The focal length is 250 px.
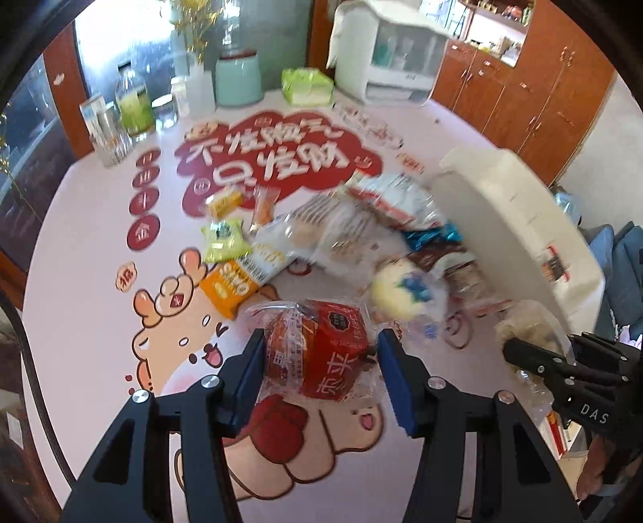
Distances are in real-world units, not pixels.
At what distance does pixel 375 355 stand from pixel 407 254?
0.668 feet

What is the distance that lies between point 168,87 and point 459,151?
0.61m

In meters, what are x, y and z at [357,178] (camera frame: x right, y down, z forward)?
(0.051, -0.127, 0.316)

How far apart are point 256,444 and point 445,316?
0.23 metres

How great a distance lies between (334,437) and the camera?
0.18 metres

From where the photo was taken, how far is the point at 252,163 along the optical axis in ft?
1.12

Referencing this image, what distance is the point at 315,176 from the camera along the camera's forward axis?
1.106 ft

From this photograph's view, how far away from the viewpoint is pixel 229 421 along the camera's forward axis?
0.200 ft

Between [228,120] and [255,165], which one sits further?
[228,120]

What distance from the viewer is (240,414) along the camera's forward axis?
6.6cm

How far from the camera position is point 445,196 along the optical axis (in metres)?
0.29

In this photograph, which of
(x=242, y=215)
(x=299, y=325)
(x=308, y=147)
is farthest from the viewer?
(x=308, y=147)

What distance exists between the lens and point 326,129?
41.3 cm

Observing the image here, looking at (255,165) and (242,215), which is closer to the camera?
(242,215)

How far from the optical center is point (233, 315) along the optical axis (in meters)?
0.22

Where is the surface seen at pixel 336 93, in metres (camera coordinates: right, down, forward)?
(0.043, -0.475, 0.530)

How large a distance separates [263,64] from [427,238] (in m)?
0.62

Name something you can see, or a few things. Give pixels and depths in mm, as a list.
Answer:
- green packet (222,239): 234 mm
- teal canister (239,80): 391 mm
- red snack packet (317,354): 99 mm
